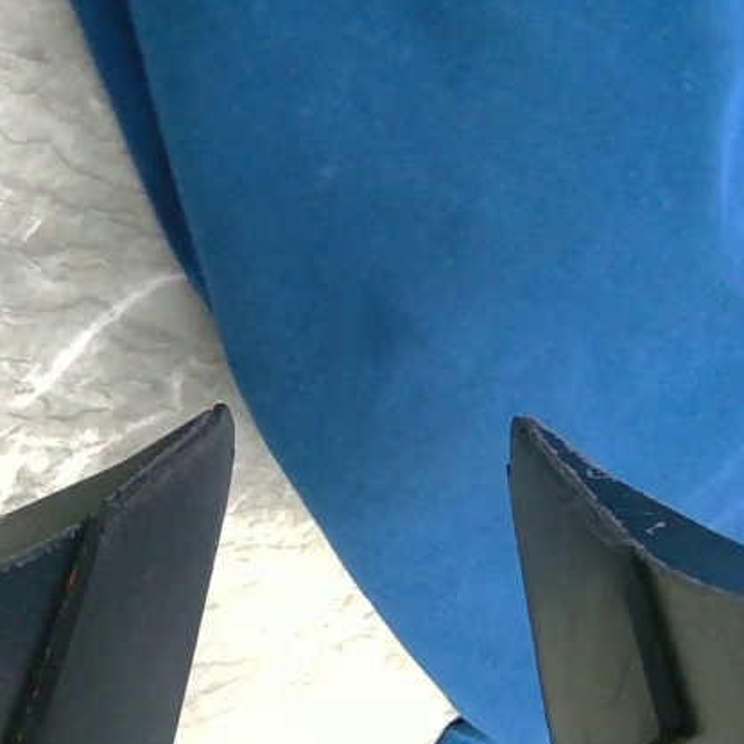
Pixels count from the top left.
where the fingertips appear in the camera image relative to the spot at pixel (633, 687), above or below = above
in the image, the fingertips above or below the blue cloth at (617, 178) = below
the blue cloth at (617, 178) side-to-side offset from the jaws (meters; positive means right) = 0.074
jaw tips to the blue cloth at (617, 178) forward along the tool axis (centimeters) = 10.1
